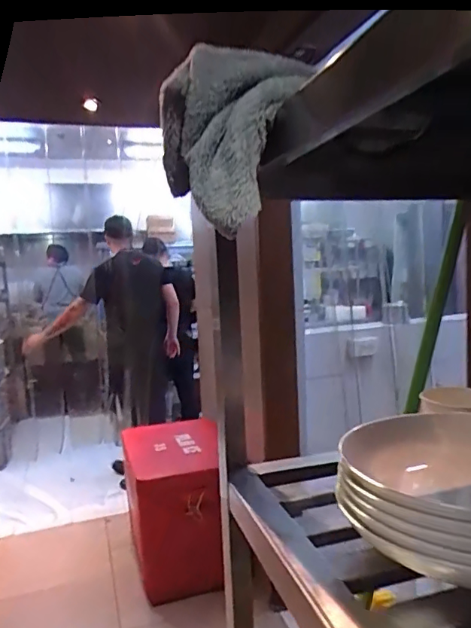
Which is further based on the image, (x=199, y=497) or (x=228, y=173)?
(x=199, y=497)

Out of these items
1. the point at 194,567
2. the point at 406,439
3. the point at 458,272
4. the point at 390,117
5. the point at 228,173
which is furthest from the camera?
the point at 194,567

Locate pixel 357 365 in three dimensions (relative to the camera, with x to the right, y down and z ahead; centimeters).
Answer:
(51.0, 21.6, 207.9)

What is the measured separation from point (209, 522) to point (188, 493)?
0.14 metres

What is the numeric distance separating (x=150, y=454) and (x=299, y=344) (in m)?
0.88

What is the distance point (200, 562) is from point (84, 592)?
2.150 ft

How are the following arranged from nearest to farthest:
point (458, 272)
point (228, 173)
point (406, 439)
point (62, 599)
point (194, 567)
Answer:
point (228, 173) < point (406, 439) < point (458, 272) < point (194, 567) < point (62, 599)

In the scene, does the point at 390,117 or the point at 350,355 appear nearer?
the point at 390,117

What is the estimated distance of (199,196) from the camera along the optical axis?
404 mm

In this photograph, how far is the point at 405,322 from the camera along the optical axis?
7.313 feet

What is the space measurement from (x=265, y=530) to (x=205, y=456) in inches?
70.05

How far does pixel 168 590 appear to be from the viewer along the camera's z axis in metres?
2.05

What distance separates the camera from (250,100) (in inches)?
16.00

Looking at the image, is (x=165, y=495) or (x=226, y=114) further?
(x=165, y=495)

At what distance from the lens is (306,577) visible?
450mm

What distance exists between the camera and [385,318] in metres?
2.28

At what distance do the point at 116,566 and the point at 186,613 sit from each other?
0.51 metres

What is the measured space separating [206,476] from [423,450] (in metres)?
1.58

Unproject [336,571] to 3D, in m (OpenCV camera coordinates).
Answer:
(0.094, 0.239, 0.459)

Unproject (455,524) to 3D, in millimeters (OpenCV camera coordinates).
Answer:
(165, 158, 372)

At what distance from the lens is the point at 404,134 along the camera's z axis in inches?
15.72

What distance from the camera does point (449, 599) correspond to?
16.24 inches

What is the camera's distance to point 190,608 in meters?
1.98
